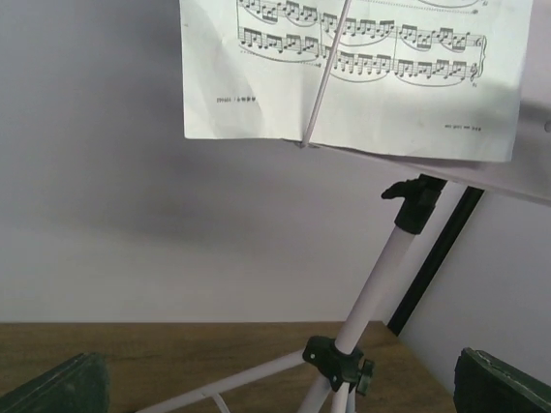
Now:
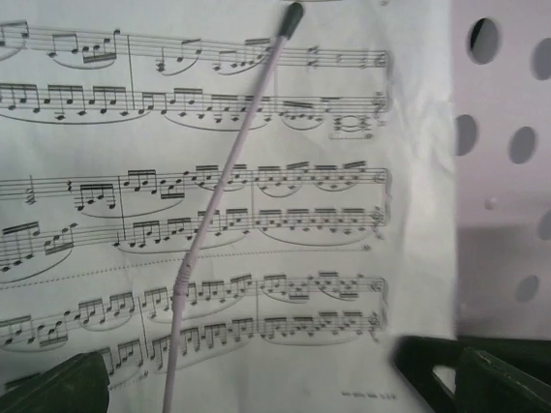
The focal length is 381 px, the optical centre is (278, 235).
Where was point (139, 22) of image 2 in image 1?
out of view
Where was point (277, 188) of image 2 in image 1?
out of view
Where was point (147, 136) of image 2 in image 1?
out of view
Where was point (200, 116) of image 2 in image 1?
out of view
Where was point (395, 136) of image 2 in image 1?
out of view
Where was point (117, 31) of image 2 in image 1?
out of view
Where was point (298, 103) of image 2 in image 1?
out of view
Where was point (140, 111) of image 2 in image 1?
out of view
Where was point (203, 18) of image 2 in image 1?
out of view
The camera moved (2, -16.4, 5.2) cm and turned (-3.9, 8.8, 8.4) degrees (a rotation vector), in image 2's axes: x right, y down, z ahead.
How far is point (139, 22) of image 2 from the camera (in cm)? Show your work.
Match in image 1: out of view, so can't triangulate
Depth ≈ 12.1 cm
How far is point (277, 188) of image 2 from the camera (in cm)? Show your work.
Match in image 1: out of view, so can't triangulate
Depth ≈ 15.2 cm
